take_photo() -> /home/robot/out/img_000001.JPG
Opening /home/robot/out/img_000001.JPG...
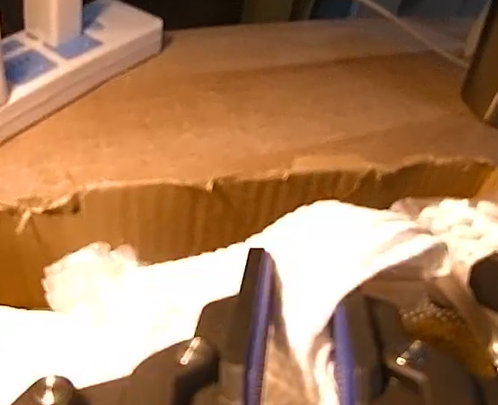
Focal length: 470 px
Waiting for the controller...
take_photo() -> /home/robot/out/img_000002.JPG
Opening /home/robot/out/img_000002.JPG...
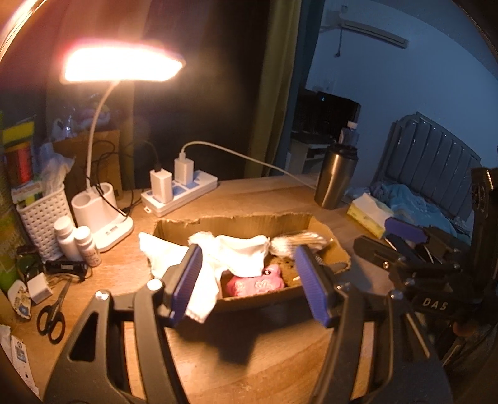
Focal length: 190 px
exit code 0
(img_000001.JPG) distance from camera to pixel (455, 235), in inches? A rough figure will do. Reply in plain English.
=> Close to 6 inches.
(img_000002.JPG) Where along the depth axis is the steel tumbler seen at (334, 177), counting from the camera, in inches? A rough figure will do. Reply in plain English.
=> Estimated at 17 inches.
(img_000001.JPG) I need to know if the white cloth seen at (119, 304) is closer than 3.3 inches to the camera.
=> No
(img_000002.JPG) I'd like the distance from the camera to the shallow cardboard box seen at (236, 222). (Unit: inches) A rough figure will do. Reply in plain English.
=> Close to 11 inches.
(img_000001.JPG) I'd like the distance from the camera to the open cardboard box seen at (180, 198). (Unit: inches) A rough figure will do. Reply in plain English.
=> It's 7 inches away.
